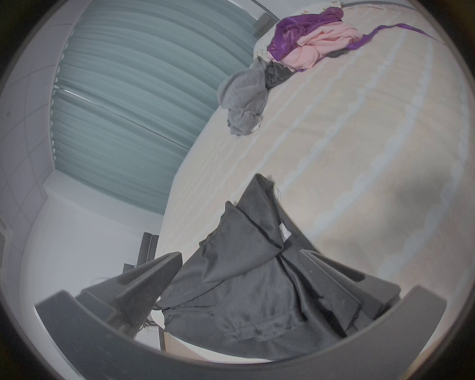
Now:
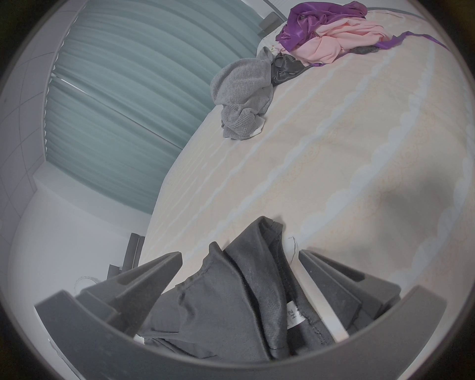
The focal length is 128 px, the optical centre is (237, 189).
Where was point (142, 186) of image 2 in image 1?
[153, 186]
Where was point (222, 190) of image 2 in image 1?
[232, 172]
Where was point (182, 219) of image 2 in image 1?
[200, 202]
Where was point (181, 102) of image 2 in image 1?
[186, 104]
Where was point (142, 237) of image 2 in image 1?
[155, 235]
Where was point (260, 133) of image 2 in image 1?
[258, 128]
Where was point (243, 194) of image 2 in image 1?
[248, 171]
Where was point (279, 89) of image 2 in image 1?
[271, 92]
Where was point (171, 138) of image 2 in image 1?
[179, 139]
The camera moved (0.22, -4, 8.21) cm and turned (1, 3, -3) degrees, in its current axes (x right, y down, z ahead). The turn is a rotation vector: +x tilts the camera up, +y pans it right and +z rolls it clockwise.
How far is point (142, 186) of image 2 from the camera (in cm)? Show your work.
Same point in image 1: (153, 186)
Lens distortion: too large to triangulate
Depth by eye ≈ 169.7 cm
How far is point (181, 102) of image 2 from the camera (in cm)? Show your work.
Same point in image 1: (186, 104)
Lens distortion: too large to triangulate
Depth by eye ≈ 111.8 cm
